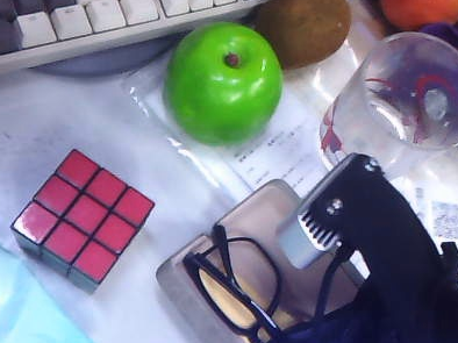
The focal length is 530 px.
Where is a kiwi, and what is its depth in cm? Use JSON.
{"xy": [303, 23], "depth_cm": 37.0}
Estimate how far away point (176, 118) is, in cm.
36.1
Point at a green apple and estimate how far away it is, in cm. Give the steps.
Location: (223, 79)
Edge pixels: (212, 143), (236, 23)
Span in the image = √((236 − 212)² + (143 − 23)²) = 122 px
True span ≈ 7.8 cm
Distance = focal length × true span ÷ span in the image = 530 × 7.8 ÷ 122 = 33.9 cm
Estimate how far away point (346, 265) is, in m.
0.365
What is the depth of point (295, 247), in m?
0.259
